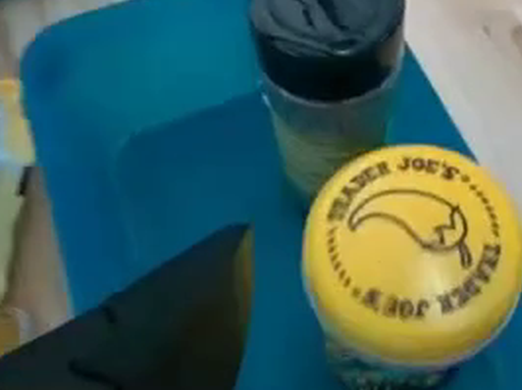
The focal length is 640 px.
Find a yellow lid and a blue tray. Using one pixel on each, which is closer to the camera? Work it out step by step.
Yellow lid: at (417, 247), depth ≈ 13.6 cm
Blue tray: at (150, 124), depth ≈ 28.1 cm
Depths: 13.6 < 28.1
Closer to the camera: yellow lid
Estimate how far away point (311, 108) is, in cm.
19.0
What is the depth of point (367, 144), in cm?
21.0
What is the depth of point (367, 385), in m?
0.187
